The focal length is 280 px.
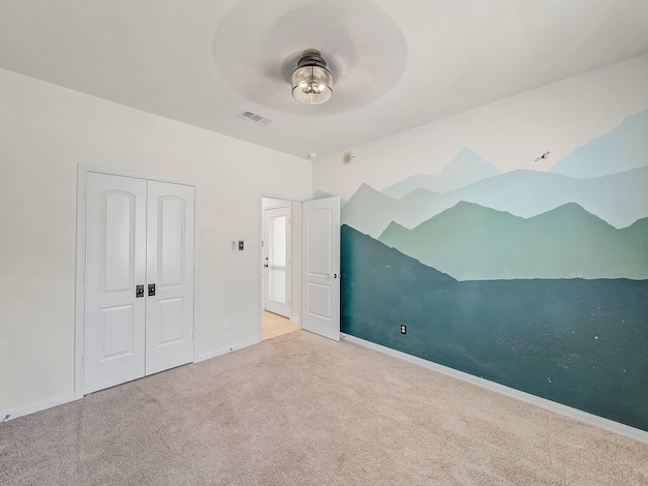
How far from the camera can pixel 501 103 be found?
8.99 ft

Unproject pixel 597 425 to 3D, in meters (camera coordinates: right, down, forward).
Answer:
(2.19, 1.46, 2.21)

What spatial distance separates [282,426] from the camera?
2.17 metres

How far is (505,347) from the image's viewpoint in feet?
8.78

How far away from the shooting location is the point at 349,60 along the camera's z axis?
209cm

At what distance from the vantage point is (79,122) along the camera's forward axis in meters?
2.57

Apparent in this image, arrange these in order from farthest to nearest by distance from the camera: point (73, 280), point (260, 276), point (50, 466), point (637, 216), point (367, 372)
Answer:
point (260, 276) > point (367, 372) > point (73, 280) > point (637, 216) > point (50, 466)

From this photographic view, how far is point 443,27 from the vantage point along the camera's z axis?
182 cm

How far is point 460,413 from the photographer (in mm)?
2355

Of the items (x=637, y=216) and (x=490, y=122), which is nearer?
(x=637, y=216)

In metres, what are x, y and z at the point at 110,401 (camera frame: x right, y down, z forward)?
(-1.93, 1.44, 2.48)

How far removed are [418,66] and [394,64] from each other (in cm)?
20

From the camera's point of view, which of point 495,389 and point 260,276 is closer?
point 495,389

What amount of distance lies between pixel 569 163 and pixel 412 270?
1.76 meters

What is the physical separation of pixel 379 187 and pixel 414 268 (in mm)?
1168

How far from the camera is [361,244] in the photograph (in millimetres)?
3966

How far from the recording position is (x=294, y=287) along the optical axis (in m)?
4.92

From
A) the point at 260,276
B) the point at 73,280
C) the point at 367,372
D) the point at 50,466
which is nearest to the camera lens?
the point at 50,466

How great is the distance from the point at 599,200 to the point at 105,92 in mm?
4402

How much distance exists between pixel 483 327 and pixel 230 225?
3.16m

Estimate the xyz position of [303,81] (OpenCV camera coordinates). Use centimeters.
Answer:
(-16, -122, 208)

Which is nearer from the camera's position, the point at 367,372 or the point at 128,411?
the point at 128,411

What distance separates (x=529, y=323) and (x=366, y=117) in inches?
103
